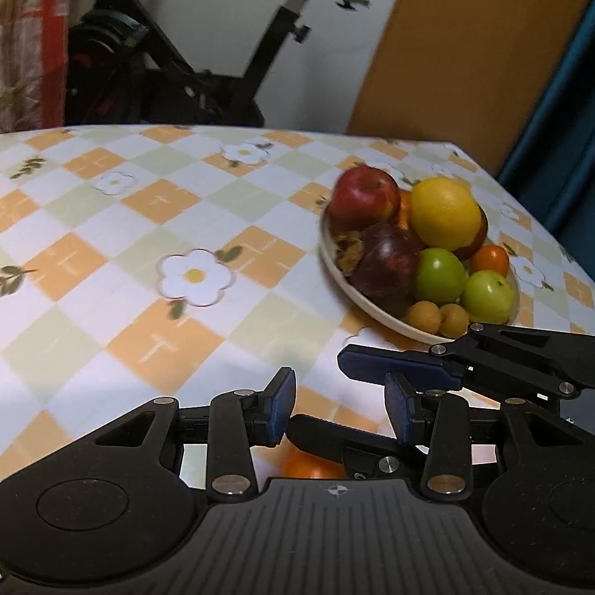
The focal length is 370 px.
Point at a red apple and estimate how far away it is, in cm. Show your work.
Location: (365, 198)
Endpoints: (325, 209), (398, 186)
Apparent span = sqrt((398 - 325)^2 + (209 - 186)^2) = 77 px
True span: about 6.3 cm
Depth = focal length * true span / apparent span = 370 * 6.3 / 77 = 30.3 cm
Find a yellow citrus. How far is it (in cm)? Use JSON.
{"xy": [446, 213], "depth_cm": 26.7}
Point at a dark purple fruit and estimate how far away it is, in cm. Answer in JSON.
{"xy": [386, 265], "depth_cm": 23.3}
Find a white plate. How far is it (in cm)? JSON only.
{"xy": [374, 308], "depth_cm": 24.0}
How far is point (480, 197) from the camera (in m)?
0.50
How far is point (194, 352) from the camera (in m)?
0.21
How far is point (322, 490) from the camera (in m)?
0.06
